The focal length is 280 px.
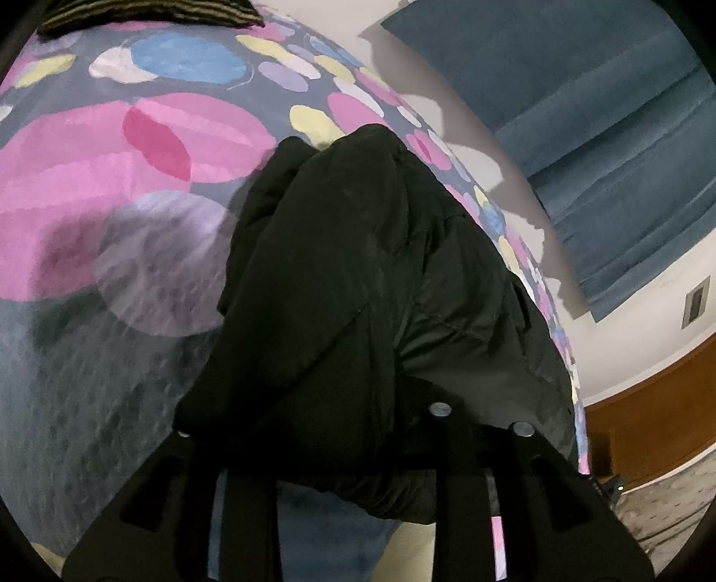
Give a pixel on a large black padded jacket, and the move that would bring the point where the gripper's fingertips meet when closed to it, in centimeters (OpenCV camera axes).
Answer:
[358, 278], offset (0.0, -4.0, -1.6)

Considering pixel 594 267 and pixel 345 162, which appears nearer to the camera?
pixel 345 162

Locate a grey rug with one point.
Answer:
[80, 381]

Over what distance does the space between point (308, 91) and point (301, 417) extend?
35.5 centimetres

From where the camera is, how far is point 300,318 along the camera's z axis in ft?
0.294

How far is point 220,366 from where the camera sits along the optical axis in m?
0.072

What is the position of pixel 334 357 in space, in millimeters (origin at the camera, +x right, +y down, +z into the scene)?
(-8, 23, 92)

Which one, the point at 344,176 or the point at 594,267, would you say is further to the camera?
the point at 594,267

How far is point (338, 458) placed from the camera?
0.073 meters

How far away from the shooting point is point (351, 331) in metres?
0.101

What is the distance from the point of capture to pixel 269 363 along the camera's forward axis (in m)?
0.078

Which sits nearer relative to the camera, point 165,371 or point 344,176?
point 165,371

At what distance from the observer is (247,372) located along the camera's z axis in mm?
73

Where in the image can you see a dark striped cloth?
[148,14]

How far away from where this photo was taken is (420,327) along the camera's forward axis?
139 millimetres

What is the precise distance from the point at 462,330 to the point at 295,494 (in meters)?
0.118

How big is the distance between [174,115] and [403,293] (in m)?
0.187

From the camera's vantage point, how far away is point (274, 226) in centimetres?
10.2

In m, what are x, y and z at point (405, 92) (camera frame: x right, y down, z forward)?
(0.142, -0.597, 0.668)

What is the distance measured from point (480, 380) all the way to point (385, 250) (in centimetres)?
8.6
